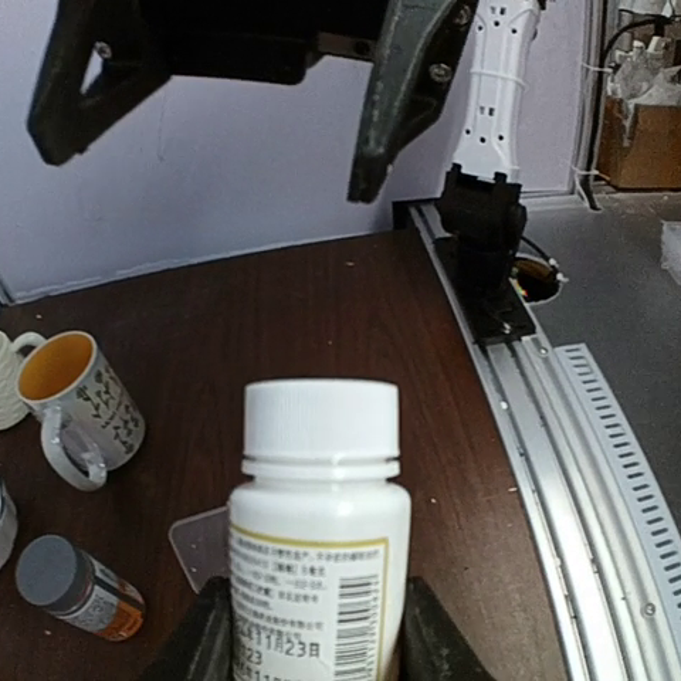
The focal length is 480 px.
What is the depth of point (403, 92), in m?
0.09
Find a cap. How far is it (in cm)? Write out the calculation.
Location: (300, 419)
Opposite edges: (246, 420), (397, 420)
Size in the image = 397 - 246 = 151 px
Actual size ≈ 2.6 cm
Depth = focal length · actual size / size in the image = 480 · 2.6 / 151 = 8.3 cm
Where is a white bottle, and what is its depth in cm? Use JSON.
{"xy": [318, 538], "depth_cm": 7.0}
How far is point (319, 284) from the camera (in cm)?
59.9
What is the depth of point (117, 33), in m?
0.10
